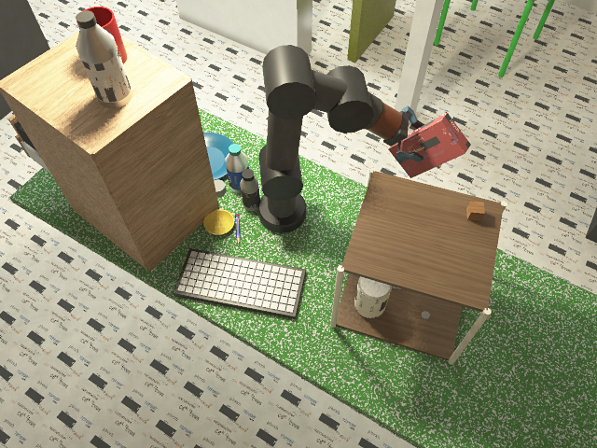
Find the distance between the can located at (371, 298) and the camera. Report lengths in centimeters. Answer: Maybe 117 centimeters.
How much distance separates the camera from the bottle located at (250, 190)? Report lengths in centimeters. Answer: Its depth is about 136 centimeters.
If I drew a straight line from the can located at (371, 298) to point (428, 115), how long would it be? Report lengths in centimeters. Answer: Just about 162 centimeters.
